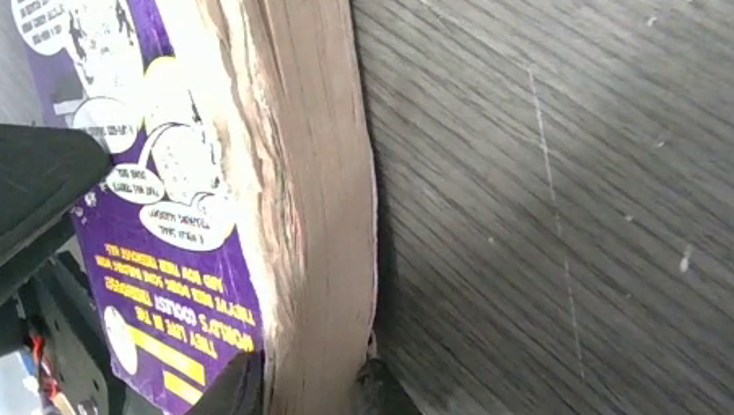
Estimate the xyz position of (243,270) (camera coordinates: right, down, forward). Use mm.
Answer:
(-25, 13, 139)

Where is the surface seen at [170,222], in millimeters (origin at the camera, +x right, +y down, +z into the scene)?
(-45, 3, 159)

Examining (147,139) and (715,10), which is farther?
(147,139)

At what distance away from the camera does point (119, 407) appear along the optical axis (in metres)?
0.302

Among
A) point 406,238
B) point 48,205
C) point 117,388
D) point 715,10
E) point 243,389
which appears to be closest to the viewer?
point 715,10

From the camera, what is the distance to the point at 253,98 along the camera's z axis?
0.390 ft

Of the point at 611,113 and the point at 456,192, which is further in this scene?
the point at 456,192

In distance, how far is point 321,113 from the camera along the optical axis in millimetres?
125

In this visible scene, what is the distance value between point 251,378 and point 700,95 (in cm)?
8.3

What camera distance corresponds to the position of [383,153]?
0.445ft

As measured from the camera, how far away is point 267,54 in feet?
0.385

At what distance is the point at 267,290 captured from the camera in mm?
125

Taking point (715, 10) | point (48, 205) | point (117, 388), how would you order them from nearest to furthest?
1. point (715, 10)
2. point (48, 205)
3. point (117, 388)

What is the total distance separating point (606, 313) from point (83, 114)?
13.4 centimetres

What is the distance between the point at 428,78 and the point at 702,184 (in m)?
0.048

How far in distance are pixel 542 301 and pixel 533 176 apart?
0.021m

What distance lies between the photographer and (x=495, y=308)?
0.410ft

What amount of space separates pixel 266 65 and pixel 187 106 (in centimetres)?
2.6

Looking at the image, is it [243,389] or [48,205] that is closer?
[243,389]

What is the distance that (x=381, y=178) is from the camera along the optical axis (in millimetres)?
138

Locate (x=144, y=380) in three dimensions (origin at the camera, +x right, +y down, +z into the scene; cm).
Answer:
(-6.6, 5.1, 20.2)

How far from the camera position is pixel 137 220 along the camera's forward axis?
171mm
